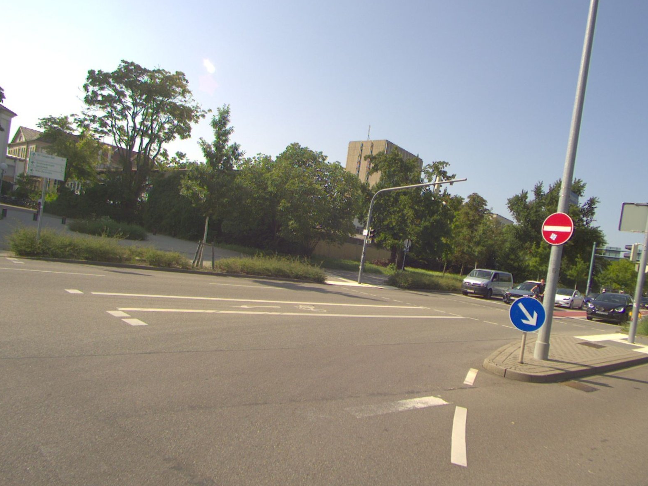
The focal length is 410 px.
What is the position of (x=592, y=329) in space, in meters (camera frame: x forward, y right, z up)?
(15.98, 10.94, -3.36)

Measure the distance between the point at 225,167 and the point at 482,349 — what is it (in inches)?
508

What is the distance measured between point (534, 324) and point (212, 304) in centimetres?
684

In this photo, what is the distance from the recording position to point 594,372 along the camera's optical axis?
24.1 ft

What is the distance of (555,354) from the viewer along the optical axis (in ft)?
26.9

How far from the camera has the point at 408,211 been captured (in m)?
36.9

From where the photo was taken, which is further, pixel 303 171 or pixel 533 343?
pixel 303 171

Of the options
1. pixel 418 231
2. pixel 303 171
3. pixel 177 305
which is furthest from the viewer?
pixel 418 231

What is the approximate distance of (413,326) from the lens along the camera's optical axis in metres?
10.4

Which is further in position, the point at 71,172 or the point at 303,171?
the point at 71,172

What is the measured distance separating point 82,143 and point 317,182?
3731 cm

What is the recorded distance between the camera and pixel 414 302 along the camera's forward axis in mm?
17325

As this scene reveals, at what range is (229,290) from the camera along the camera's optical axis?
12.5 meters

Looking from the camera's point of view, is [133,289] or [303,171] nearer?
[133,289]

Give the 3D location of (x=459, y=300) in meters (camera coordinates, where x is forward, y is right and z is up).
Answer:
(21.41, 7.24, -2.98)

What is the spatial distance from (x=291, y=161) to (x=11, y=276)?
59.9ft

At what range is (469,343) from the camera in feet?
29.2

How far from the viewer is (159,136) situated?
4630cm

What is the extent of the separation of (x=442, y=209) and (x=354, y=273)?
14.5m

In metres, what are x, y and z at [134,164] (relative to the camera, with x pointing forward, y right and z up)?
(45.69, -20.51, 8.14)

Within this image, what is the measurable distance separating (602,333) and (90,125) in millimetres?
45092

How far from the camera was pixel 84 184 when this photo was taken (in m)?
45.4

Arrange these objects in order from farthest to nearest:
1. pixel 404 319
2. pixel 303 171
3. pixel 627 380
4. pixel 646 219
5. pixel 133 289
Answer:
pixel 303 171 → pixel 646 219 → pixel 404 319 → pixel 133 289 → pixel 627 380
